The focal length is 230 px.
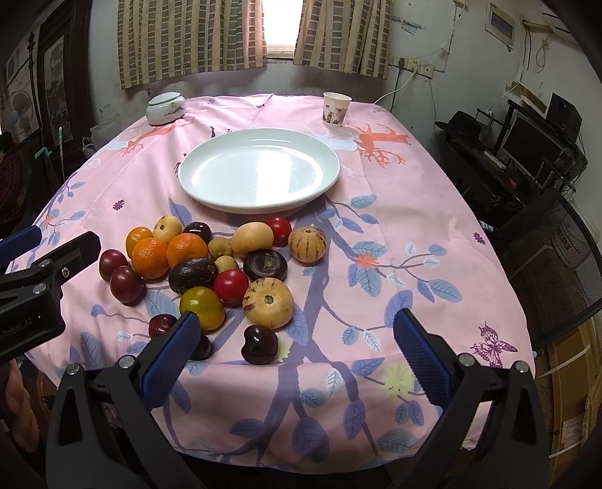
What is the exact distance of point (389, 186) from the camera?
0.354 metres

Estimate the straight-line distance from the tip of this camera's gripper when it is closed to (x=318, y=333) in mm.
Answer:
85

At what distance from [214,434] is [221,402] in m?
0.031

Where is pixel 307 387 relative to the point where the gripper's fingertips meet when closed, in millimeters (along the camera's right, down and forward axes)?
(6, 67, 17)

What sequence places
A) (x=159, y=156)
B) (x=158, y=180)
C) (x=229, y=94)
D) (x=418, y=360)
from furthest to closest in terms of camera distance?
(x=229, y=94) → (x=159, y=156) → (x=158, y=180) → (x=418, y=360)

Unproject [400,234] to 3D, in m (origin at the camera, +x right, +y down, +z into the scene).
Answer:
(0.135, -0.015, 0.285)

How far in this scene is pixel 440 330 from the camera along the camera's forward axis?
196 millimetres

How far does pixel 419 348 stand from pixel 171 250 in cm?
22.3

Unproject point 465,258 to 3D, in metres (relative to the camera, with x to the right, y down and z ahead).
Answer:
(0.230, 0.018, 0.257)

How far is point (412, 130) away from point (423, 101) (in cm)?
20.0

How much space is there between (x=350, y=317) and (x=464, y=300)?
0.478 ft

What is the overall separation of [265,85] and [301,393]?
4.397 feet

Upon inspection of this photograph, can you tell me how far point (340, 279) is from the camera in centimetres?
23.8

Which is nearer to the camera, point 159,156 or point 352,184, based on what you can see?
point 352,184

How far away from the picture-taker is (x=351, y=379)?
15.4cm

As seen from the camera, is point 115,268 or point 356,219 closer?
point 115,268

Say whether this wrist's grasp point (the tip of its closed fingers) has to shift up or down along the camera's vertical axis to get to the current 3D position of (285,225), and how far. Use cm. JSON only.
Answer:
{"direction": "up", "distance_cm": 5.9}

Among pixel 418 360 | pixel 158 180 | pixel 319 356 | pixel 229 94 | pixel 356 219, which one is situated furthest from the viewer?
pixel 229 94

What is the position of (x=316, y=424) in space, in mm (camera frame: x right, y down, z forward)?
(14, 134, 135)

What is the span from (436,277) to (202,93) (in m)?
1.420

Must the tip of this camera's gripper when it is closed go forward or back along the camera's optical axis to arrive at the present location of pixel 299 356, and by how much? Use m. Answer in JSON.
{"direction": "forward", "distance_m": 0.054}

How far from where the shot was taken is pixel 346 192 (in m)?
0.338

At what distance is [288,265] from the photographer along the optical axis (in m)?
0.249

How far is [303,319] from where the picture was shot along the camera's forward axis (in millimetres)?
210

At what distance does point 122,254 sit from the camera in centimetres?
21.6

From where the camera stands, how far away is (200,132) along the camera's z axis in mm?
484

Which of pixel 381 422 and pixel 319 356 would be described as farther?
pixel 319 356
